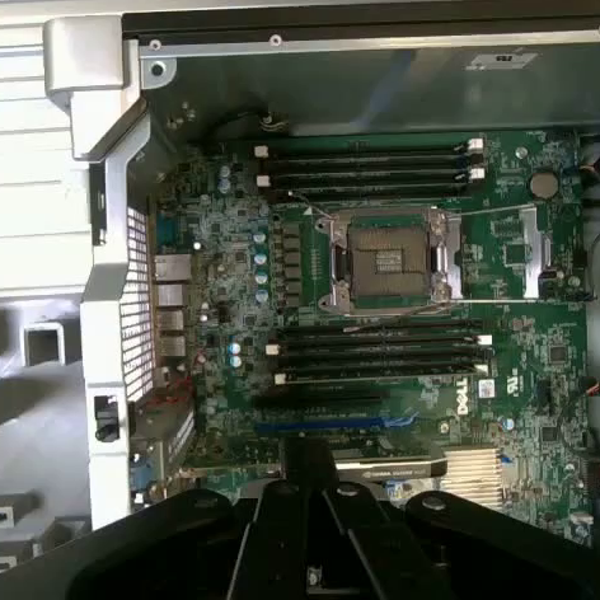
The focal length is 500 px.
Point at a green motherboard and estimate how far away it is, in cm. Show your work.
Pixel: (385, 300)
Edges: (185, 341), (585, 336)
Apparent size = √((585 − 185)² + (341 − 336)²) = 400 px
Actual size ≈ 29.0 cm
Distance from the camera = focal length × actual size / apparent size = 500 × 29.0 / 400 = 36.2 cm
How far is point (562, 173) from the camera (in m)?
0.359
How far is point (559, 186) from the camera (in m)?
0.359
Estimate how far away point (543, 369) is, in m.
0.361
